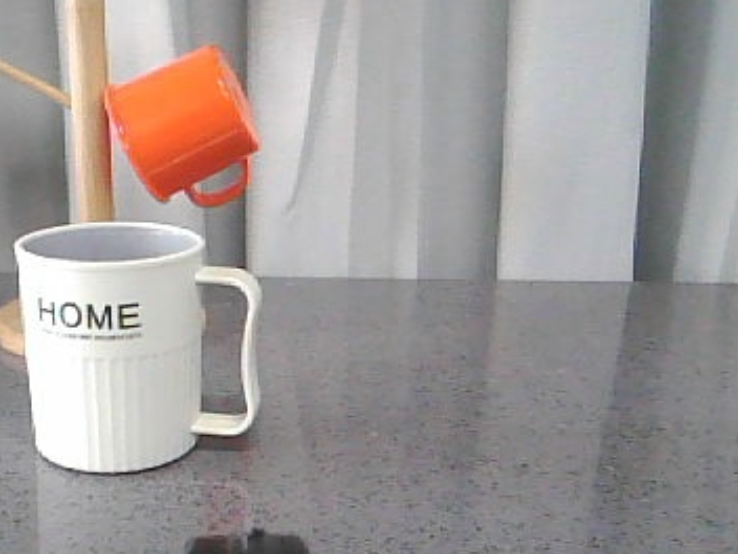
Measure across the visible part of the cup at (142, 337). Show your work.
Physical size ~ 11.9 cm
Endpoints: (131, 222), (156, 466)
Size in the image = sqrt((156 - 131)**2 + (466 - 222)**2) = 245 px
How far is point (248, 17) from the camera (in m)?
0.722
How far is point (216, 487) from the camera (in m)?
0.440
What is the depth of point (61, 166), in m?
0.807
